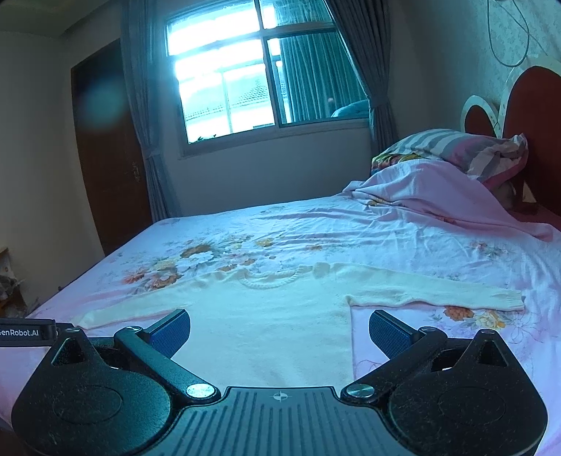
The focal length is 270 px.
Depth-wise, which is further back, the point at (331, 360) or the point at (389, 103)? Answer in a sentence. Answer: Between the point at (331, 360) and the point at (389, 103), the greater distance from the camera belongs to the point at (389, 103).
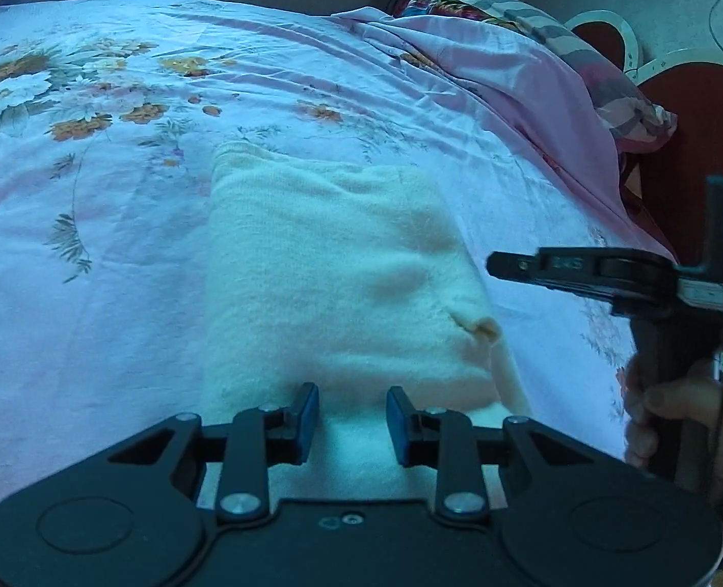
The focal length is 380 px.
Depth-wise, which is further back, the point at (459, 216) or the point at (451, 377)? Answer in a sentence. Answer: Between the point at (459, 216) and the point at (451, 377), the greater distance from the camera belongs to the point at (459, 216).
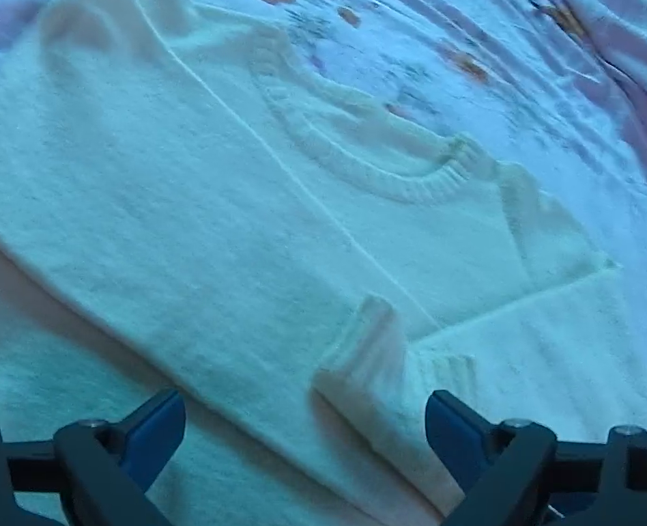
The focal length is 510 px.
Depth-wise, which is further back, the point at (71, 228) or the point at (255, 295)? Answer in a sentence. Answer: Between the point at (71, 228) and the point at (255, 295), the greater distance from the camera belongs to the point at (255, 295).
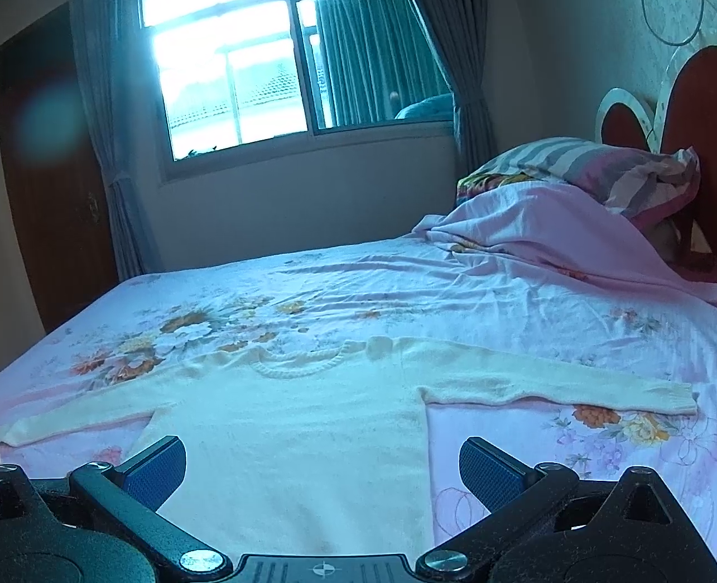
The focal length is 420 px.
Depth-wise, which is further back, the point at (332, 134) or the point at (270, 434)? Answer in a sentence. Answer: Between the point at (332, 134) and the point at (270, 434), the greater distance from the camera belongs to the point at (332, 134).
